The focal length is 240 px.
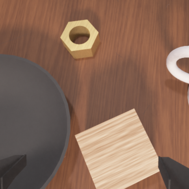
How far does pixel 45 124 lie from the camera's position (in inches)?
10.41

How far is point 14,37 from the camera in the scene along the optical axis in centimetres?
30.8

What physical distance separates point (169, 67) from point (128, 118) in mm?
72

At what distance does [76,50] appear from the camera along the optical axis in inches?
10.68

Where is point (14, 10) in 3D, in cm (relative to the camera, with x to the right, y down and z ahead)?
(-10.3, -10.9, 32.0)

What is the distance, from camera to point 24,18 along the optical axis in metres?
0.315

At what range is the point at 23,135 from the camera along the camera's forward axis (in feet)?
0.869

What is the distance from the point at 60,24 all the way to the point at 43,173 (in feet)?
0.592

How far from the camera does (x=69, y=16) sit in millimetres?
309

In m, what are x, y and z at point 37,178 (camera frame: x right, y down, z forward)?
(-0.054, 0.081, 0.235)

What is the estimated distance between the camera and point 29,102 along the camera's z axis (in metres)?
0.275

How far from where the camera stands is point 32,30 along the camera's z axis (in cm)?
30.9

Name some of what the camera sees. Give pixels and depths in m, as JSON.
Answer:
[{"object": "block", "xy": [118, 152], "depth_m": 0.198}, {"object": "bowl", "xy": [10, 117], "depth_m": 0.273}, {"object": "nut", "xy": [76, 31], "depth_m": 0.290}]

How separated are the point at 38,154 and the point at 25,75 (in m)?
0.086
